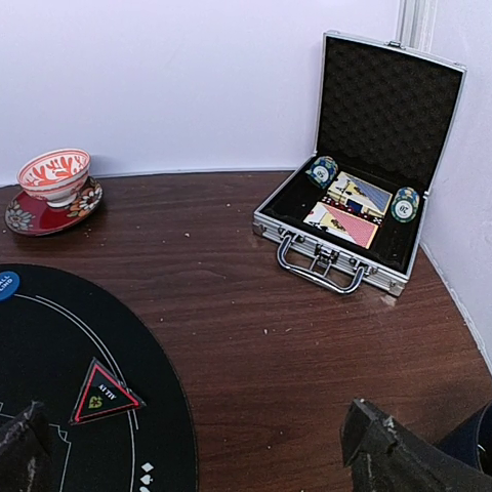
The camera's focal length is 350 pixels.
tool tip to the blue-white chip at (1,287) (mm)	376
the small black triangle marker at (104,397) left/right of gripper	left
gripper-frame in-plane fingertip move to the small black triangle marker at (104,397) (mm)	left 82; down 150
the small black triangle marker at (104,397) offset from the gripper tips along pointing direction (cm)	13.9
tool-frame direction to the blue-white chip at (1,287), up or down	down
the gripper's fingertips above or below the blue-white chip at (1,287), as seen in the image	below
